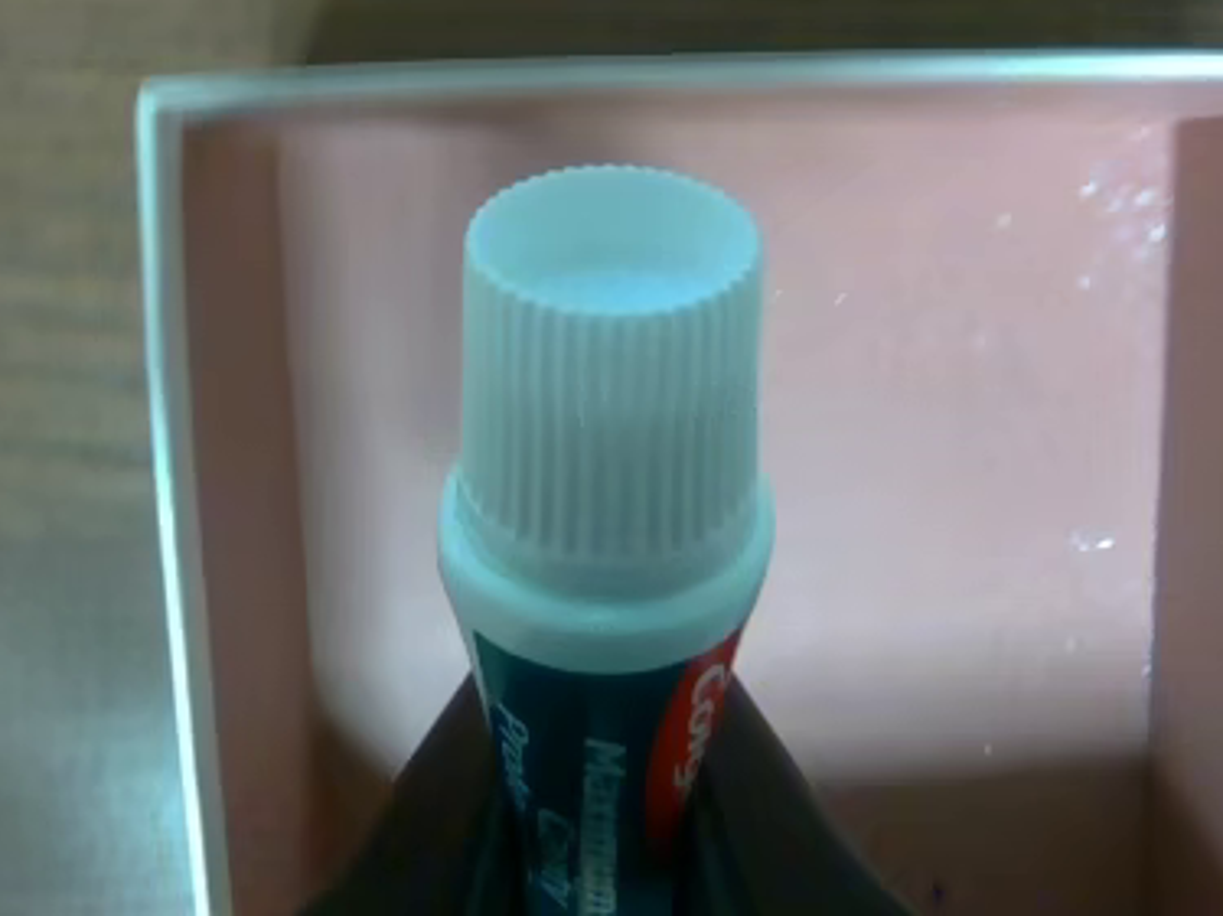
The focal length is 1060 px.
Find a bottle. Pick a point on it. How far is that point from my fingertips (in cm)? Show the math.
Where the fingertips would meet: pixel (565, 706), depth ≈ 9.5 cm
Bottle: pixel (608, 497), depth ≈ 5.1 cm
Forward = object depth - fingertip depth = 5.1 - 9.5 = -4.4 cm
Right of the fingertips ≈ 0.2 cm
Down from the fingertips ≈ -2.6 cm
Total distance = √(forward² + right² + down²) = √((-4.4)² + 0.2² + (-2.6)²) = 5.1 cm
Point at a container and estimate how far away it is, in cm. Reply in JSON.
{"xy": [1172, 666], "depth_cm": 22.9}
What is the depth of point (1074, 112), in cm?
21.7
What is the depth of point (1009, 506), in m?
0.23
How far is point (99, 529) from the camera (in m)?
0.21
